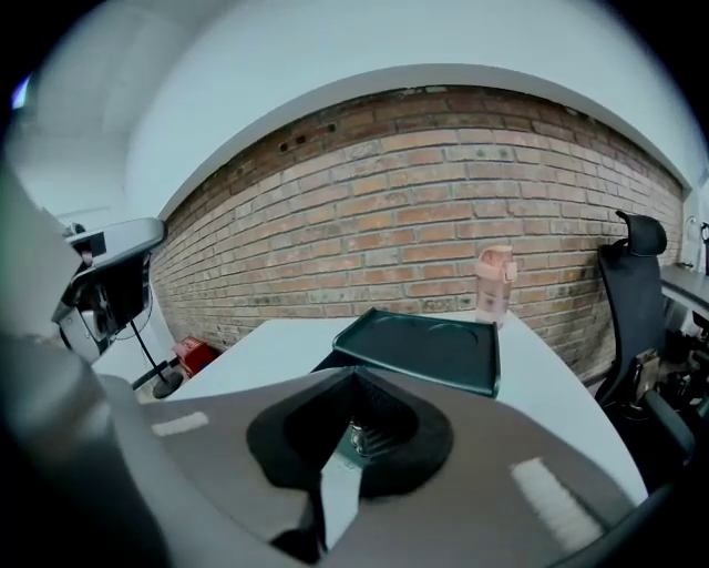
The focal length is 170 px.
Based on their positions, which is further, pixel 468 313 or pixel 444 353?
pixel 468 313

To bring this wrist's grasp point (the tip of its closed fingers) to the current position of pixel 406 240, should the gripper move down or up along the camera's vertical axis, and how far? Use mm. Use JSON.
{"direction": "up", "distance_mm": 191}

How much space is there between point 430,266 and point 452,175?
0.295 m

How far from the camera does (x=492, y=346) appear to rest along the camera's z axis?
19.4 cm

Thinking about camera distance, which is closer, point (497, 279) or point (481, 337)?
point (481, 337)

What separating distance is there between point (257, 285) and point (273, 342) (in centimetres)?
37.0

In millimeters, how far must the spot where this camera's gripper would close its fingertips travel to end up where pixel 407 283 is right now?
484

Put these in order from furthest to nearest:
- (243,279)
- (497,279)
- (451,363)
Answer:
(243,279), (497,279), (451,363)

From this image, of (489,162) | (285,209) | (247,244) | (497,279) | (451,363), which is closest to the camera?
(451,363)

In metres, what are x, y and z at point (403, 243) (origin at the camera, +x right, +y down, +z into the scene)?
(0.159, -0.127, 0.515)

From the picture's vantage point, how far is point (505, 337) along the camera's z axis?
0.300 m

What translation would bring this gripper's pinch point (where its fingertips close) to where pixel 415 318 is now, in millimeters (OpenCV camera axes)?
(125, 15, 199)

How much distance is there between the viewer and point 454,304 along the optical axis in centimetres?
52.8

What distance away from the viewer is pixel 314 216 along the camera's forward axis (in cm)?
56.1

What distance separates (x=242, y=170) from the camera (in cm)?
56.9

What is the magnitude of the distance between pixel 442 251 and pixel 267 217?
2.170ft

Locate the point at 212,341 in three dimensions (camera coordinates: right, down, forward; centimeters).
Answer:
(-111.0, 45.1, 104.1)

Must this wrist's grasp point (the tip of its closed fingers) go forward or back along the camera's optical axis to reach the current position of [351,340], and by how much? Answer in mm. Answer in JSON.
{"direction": "forward", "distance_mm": 188}

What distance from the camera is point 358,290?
60.2 cm

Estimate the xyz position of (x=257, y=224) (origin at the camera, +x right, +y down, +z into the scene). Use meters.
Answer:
(-0.407, -0.248, 0.629)

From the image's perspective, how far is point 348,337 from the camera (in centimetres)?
29.6

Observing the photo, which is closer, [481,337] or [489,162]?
[481,337]

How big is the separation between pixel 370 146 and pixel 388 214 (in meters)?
0.230

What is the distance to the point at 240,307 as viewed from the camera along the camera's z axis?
2.644 feet

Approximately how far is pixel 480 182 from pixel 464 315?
0.409 meters

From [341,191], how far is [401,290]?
38.9 cm

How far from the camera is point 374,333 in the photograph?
299 millimetres
